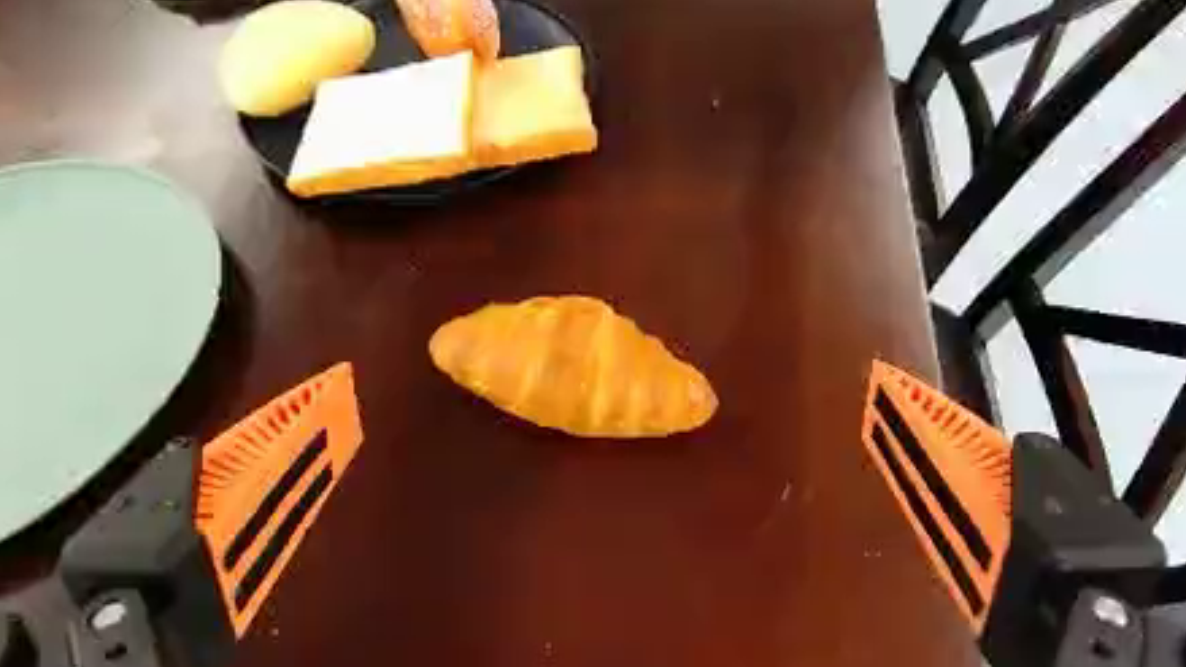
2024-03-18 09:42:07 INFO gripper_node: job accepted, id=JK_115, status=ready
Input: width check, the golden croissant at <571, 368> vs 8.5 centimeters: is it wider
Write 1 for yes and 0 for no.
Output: 0
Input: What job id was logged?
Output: JK_115
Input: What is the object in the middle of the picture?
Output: It is a golden-brown croissant.
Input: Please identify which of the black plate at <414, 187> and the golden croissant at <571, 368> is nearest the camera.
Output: The golden croissant.
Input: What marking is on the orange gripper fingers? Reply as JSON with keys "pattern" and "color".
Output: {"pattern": "stripes", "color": "black"}
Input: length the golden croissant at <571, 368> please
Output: Roughly 12.6 centimeters.
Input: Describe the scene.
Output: A croissant lies on a dark brown wooden table between two orange gripper fingers. Behind it is a black plate holding several pieces of bread, with a pale green round plate or tray at the left. Dark chair frames stand beside the table on the right.
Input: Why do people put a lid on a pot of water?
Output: A lid traps heat so the water boils faster.
